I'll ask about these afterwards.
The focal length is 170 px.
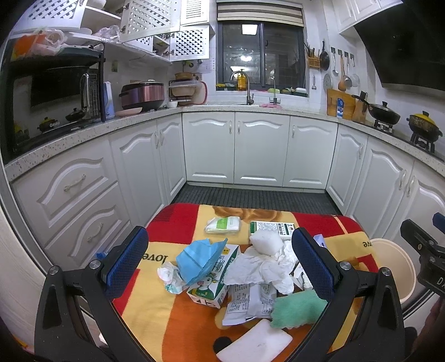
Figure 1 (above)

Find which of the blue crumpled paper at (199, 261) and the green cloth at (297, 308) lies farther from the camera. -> the blue crumpled paper
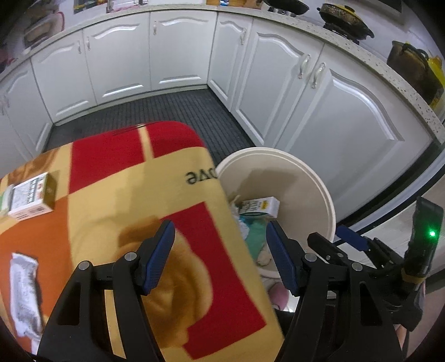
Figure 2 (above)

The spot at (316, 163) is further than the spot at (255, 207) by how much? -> around 12.3 cm
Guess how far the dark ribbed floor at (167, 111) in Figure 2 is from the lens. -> around 109.2 cm
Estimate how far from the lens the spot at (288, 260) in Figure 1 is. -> around 25.9 cm
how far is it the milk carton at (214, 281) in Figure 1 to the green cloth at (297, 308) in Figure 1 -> around 13.0 cm
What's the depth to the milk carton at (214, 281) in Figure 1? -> around 22.7 cm
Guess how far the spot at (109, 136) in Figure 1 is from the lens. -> around 58.2 cm
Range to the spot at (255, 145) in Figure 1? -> around 141.3 cm
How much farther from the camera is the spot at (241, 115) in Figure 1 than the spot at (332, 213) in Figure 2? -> 102.2 cm
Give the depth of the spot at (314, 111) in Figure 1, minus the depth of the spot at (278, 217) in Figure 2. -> 115.3 cm
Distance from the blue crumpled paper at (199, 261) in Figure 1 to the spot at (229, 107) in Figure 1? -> around 127.6 cm
